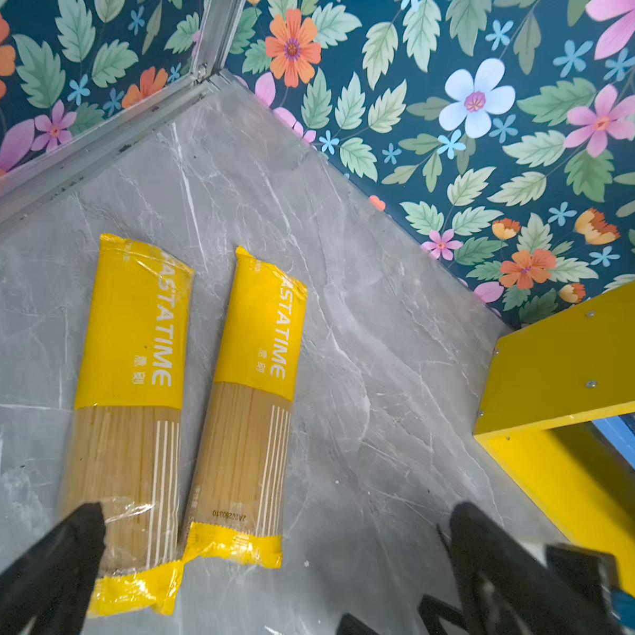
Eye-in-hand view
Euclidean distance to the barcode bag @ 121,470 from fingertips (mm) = 193
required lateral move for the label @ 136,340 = left
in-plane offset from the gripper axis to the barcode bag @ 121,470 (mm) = 107 left, 110 down
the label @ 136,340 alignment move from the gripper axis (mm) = 113 left, 54 down
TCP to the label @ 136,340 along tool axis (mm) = 191
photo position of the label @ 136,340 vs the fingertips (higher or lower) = higher
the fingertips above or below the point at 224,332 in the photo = below
